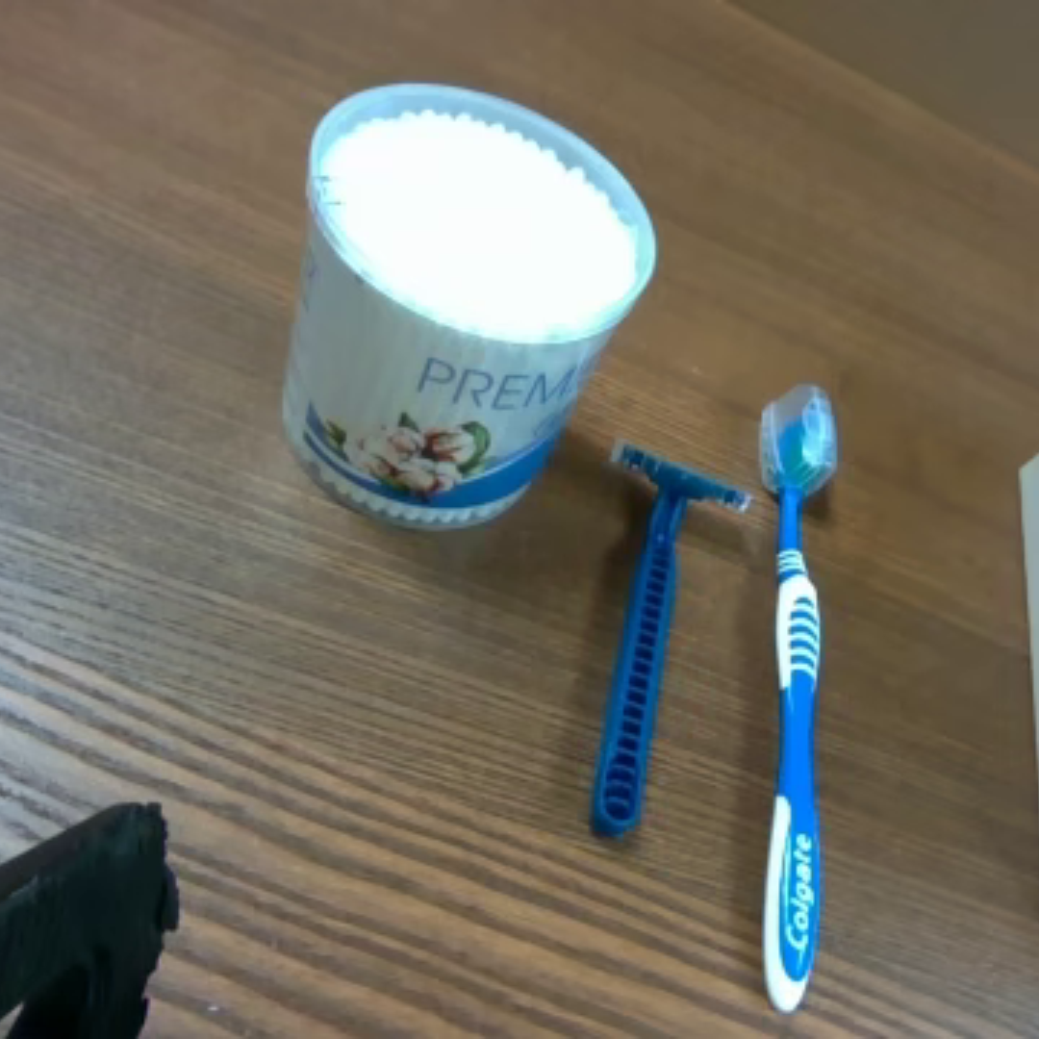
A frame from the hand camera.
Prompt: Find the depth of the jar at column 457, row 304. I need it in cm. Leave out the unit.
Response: 19.7

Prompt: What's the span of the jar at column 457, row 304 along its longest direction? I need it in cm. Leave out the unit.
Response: 11.0

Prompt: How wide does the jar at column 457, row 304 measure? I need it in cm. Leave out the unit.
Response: 7.1

